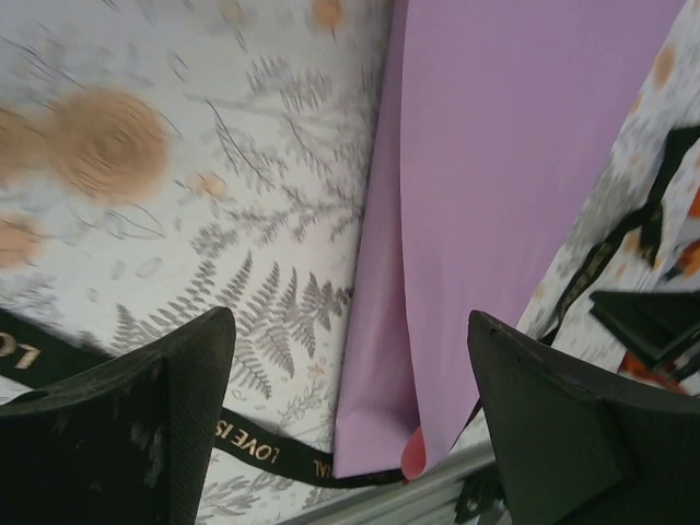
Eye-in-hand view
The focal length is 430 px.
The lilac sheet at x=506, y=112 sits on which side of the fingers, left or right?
Right.
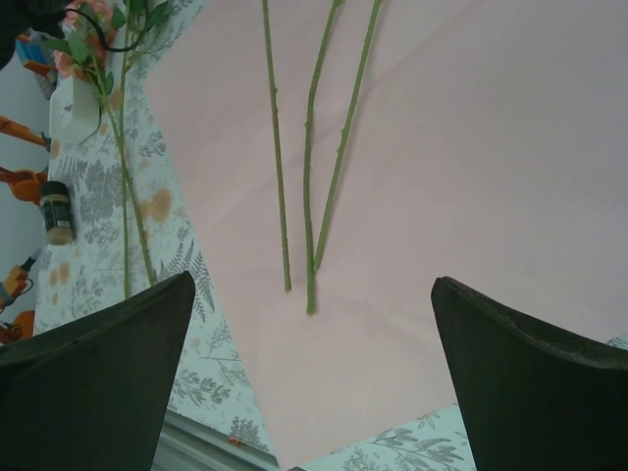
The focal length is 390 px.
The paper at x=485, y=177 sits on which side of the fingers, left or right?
Right.
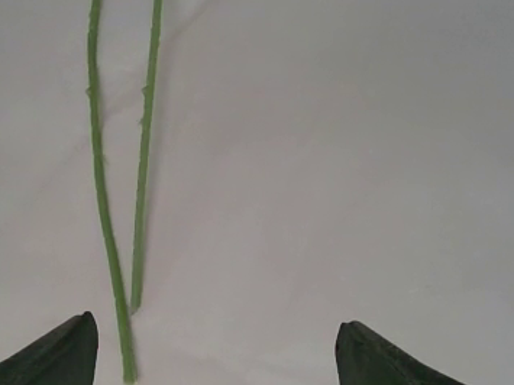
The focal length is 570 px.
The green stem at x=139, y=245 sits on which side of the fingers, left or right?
Left.
